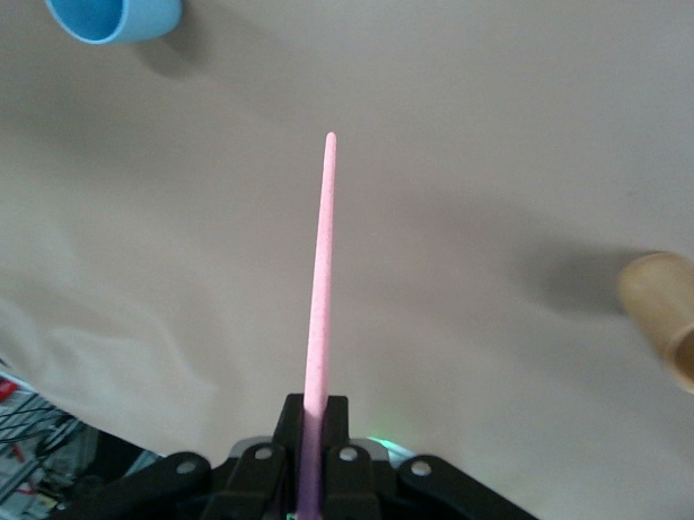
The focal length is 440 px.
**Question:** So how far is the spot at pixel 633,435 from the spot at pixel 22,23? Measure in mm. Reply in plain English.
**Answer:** I'd say 881 millimeters.

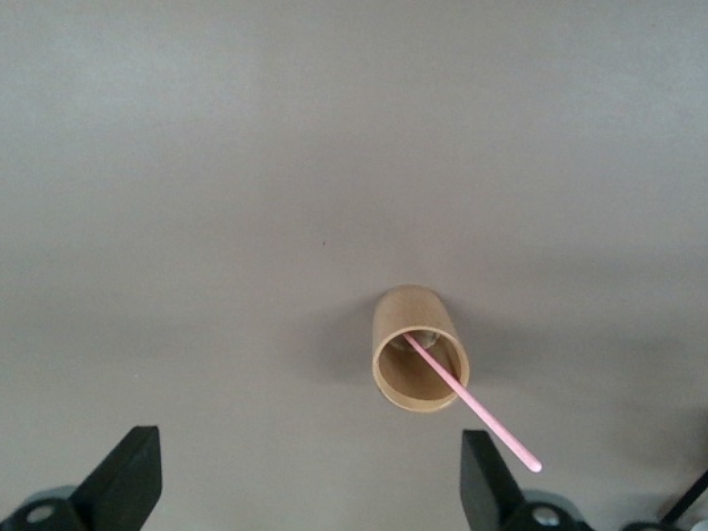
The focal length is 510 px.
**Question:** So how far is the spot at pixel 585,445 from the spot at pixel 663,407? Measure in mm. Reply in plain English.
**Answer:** I'd say 94 millimeters.

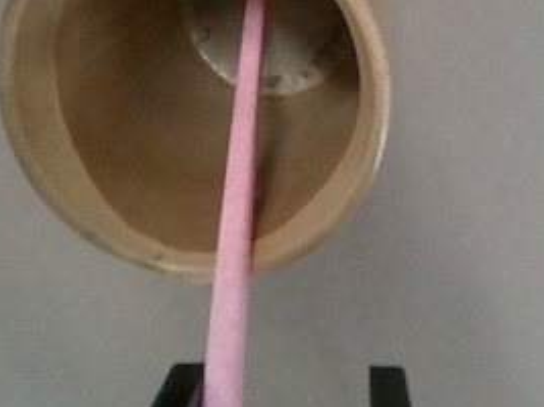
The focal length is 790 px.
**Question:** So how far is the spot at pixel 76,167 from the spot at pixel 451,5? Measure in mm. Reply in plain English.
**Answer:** I'd say 146 millimeters.

